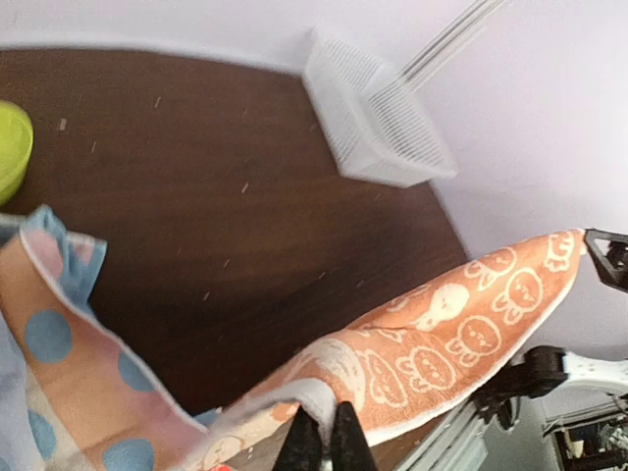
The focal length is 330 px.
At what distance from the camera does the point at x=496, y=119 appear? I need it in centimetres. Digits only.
68.2
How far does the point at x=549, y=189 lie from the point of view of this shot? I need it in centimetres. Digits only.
61.4
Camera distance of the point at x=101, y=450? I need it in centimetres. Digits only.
19.3
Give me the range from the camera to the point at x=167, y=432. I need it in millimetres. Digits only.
236
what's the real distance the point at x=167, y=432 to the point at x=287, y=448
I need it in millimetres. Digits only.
241
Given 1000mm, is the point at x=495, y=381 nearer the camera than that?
Yes.
